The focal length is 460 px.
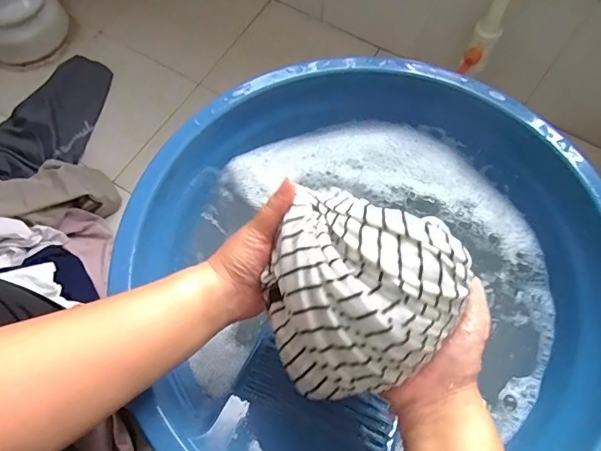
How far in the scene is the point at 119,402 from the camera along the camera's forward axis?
1.057ft

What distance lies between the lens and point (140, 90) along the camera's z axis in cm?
120.9

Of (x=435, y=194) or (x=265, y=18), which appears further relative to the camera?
(x=265, y=18)

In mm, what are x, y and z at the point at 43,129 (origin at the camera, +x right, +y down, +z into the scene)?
(-531, -199, 934)

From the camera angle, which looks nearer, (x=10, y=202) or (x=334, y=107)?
(x=334, y=107)

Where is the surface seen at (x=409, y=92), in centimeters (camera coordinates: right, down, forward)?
(12.6, -15.4, 53.8)

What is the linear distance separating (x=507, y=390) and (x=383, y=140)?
0.305m

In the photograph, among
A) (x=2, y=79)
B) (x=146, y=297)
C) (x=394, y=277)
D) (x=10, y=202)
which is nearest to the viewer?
(x=394, y=277)

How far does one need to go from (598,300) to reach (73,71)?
3.460 feet

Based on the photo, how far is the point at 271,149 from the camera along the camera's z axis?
1.824 feet

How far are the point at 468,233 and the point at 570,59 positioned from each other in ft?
1.851

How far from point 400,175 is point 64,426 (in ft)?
1.390

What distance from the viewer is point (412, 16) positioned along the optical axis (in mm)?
957

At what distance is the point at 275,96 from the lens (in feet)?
1.720

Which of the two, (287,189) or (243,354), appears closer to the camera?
(287,189)

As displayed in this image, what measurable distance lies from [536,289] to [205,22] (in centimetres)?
105.8

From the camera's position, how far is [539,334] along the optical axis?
48.8 centimetres

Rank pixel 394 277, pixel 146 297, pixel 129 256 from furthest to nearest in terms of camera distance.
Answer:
1. pixel 129 256
2. pixel 146 297
3. pixel 394 277

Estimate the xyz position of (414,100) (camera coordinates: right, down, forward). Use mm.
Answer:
(133, -146, 544)

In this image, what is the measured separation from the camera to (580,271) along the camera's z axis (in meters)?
0.473

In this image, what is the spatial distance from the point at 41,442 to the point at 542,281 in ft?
1.607

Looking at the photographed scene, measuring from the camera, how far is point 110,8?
121.6 cm

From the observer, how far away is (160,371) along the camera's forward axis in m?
0.340
